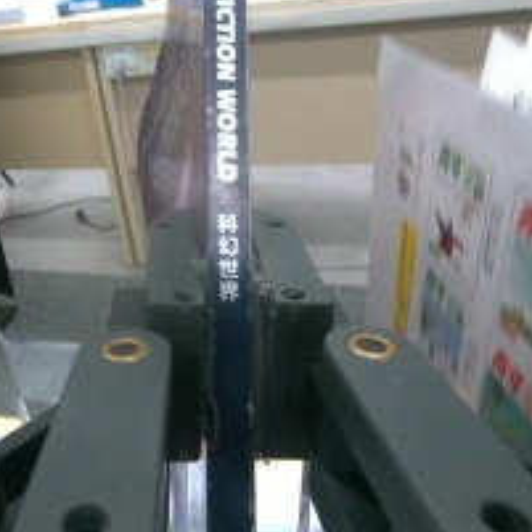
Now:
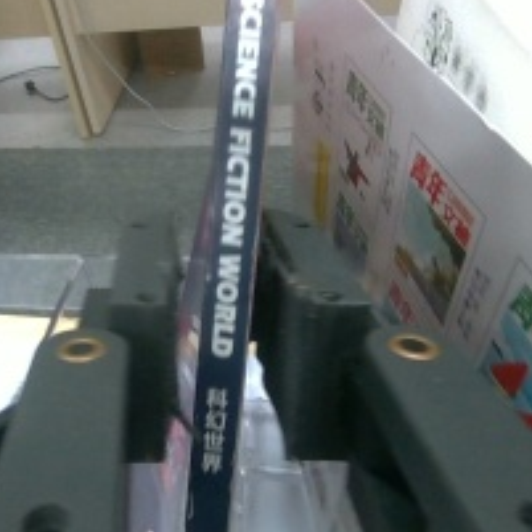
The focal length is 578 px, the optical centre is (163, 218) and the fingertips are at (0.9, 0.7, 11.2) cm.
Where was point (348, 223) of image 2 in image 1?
[438, 298]
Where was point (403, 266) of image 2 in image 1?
[511, 326]
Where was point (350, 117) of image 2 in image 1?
[443, 187]
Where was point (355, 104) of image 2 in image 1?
[449, 171]
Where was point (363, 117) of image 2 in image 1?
[459, 182]
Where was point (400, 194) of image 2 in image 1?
[505, 250]
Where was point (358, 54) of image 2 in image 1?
[452, 121]
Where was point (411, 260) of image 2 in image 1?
[521, 317]
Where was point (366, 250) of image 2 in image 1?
[463, 322]
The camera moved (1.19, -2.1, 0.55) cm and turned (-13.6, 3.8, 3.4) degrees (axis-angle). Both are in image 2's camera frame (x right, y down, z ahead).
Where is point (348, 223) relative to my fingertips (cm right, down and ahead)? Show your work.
Same point in image 1: (438, 298)
Lens distortion: small
With the camera's turn undone = (438, 298) rotated by (13.6, -3.8, -3.4) degrees = (392, 145)
Shift in y = 145 - 223 = -78 px
Pixels from centre = 145 - 218 = -73 px
Depth = (focal length * move down - pixels from centre * move ahead) / shift = (578 * (-2.1) - (-73) * 0.55) / (-78) = (-1213.8 - (-40.15)) / (-78) = -1173.65 / (-78) = 15.0 cm
Right of the camera = (x - centre x) * depth / focal length = (348 - 163) * 15.0 / 578 = 4.8 cm
Down from the camera = (y - centre y) * depth / focal length = (223 - 218) * 15.0 / 578 = 0.1 cm
Offset = (right, down, depth) - fingertips = (4.8, 0.1, 15.0) - (0.9, 0.7, 11.2) = (3.9, -0.6, 3.8) cm
Between the fingers? no
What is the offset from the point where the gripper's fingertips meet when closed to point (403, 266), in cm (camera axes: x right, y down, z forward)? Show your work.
Same point in image 1: (511, 326)
Lens distortion: small
With the camera's turn undone = (511, 326) rotated by (13.6, -3.8, -3.4) degrees = (459, 168)
Shift in y = 168 - 266 = -98 px
Pixels from centre = 168 - 218 = -50 px
Depth = (focal length * move down - pixels from centre * move ahead) / shift = (578 * (-2.1) - (-50) * 0.55) / (-98) = (-1213.8 - (-27.5)) / (-98) = -1186.3 / (-98) = 12.1 cm
Right of the camera = (x - centre x) * depth / focal length = (403 - 163) * 12.1 / 578 = 5.0 cm
Down from the camera = (y - centre y) * depth / focal length = (266 - 218) * 12.1 / 578 = 1.0 cm
Offset = (right, down, depth) - fingertips = (5.0, 1.0, 12.1) - (0.9, 0.7, 11.2) = (4.1, 0.3, 0.9) cm
Between the fingers? maybe
